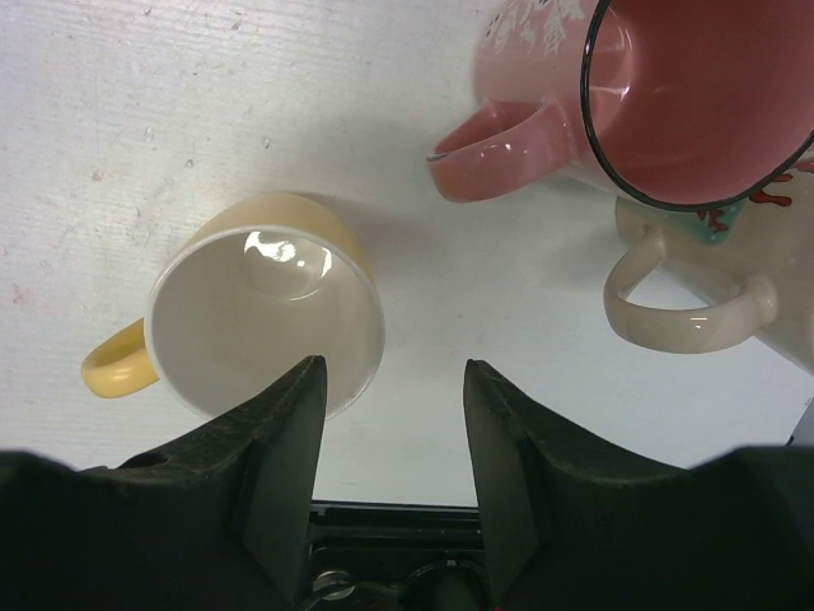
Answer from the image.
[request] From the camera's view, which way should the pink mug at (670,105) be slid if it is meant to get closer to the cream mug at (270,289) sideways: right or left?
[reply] Left
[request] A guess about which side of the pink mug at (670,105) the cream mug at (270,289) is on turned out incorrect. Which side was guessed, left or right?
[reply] Right
